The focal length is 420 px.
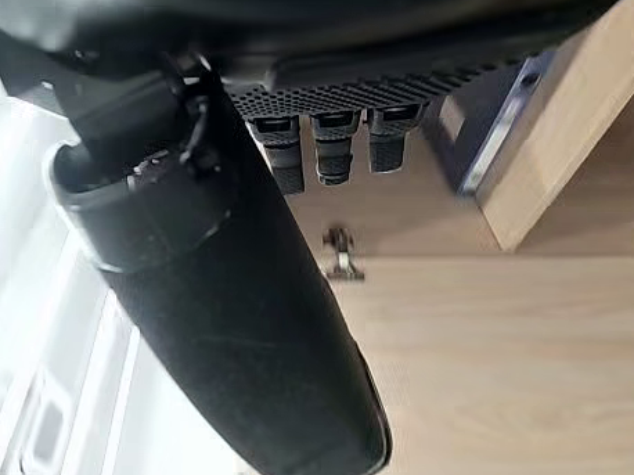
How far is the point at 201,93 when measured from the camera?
0.059 metres

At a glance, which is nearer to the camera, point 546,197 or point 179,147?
point 179,147

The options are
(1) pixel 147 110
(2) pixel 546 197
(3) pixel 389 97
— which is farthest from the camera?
(2) pixel 546 197

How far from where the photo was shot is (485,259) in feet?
2.254

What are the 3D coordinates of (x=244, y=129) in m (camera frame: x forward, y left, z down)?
(0.067, 0.012, -0.018)

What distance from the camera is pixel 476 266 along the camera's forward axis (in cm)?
68.0

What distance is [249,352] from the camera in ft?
0.239

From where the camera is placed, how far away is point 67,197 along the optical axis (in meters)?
0.057

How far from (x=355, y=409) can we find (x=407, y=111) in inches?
3.15

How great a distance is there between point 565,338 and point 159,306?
27.31 inches

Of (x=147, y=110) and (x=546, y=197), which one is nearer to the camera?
(x=147, y=110)

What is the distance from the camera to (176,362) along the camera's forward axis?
0.237 feet

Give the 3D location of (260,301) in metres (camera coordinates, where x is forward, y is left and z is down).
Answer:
(0.070, 0.010, 0.011)

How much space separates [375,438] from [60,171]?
0.083 m

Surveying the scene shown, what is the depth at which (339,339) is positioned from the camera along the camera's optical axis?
84 millimetres

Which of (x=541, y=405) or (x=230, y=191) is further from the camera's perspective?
(x=541, y=405)

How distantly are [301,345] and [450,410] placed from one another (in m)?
0.566

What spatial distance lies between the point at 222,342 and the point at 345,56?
0.050 metres

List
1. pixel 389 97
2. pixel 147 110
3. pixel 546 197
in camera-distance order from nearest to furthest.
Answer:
pixel 147 110, pixel 389 97, pixel 546 197

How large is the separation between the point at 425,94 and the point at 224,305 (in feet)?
0.192

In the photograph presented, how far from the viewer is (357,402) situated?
89 millimetres

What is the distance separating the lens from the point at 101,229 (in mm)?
59

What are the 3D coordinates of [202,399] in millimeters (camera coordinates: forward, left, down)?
(76, 21, 30)
